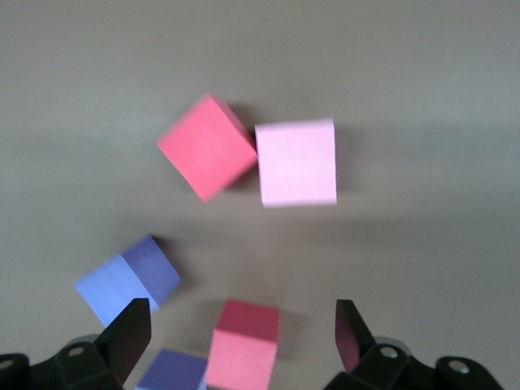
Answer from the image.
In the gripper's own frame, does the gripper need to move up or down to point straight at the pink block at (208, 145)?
Shift up.
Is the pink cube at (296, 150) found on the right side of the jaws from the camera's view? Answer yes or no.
Yes.
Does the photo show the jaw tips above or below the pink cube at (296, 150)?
In the photo, the jaw tips are below the pink cube at (296, 150).
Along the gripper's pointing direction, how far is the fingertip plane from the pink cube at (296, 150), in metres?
Approx. 0.092 m.
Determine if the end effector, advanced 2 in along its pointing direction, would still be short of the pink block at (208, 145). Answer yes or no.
Yes.
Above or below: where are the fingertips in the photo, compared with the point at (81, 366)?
In the photo, the fingertips are above the point at (81, 366).
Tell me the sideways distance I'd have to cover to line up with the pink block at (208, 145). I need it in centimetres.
Approximately 3.3 cm to the left.
